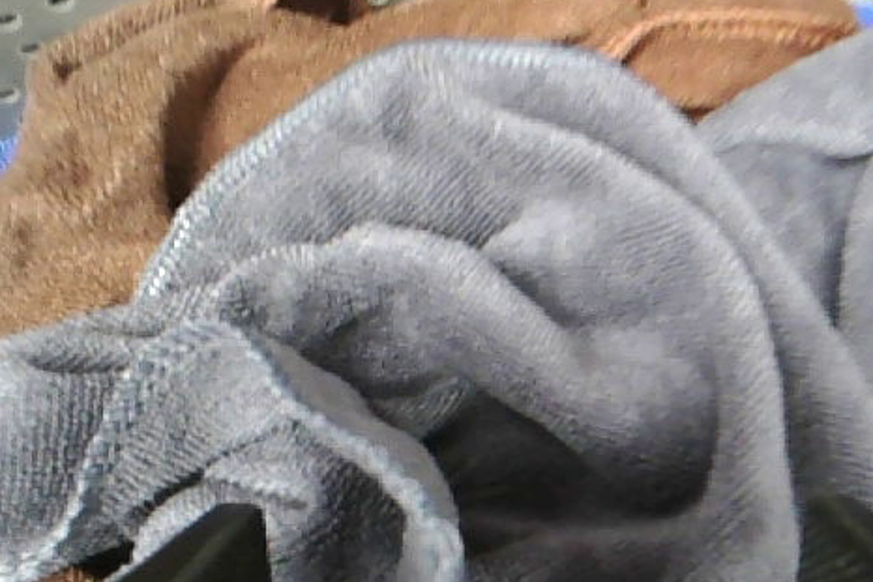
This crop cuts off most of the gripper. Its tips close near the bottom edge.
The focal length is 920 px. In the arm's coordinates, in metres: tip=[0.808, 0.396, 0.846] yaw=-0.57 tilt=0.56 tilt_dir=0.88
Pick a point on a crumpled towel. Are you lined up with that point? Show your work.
Crumpled towel: pixel (555, 386)
Going straight down, the gripper lands at: (512, 552)
Error right in the image ≈ 0.007 m
Error up in the image ≈ 0.027 m
Image right, in the arm's axes = (cos(yaw), sin(yaw)) = (cos(-0.57), sin(-0.57)) = (0.842, -0.540)
Image up, in the arm's axes = (-sin(yaw), cos(yaw)) = (0.540, 0.842)
Move = error right × image right + error up × image up = 0.007 × (0.842, -0.540) + 0.027 × (0.540, 0.842) = (0.020, 0.019) m
Target = tip + move = (0.808, 0.396) + (0.020, 0.019) = (0.828, 0.415) m
Distance to move = √(0.020² + 0.019²) = 0.028 m
Lined up (within 0.02 m)? 0.028 ≥ 0.02, so no
